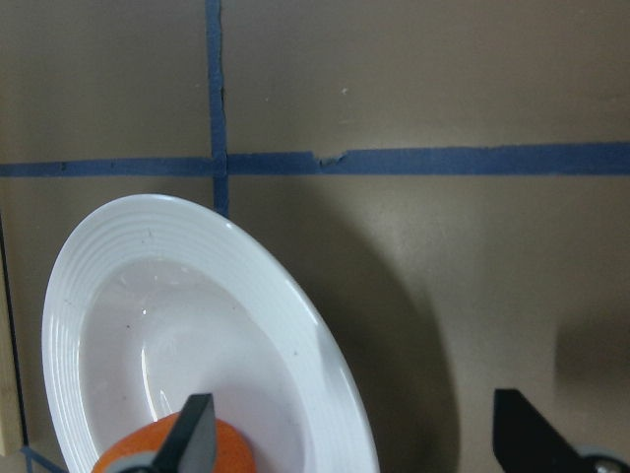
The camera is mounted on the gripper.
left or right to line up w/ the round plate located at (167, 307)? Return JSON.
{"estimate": "left"}

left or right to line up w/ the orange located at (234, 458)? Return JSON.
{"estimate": "left"}

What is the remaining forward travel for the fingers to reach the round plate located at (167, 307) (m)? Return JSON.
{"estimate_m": 0.083}

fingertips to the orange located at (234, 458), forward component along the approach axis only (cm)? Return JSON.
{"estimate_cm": 4.8}

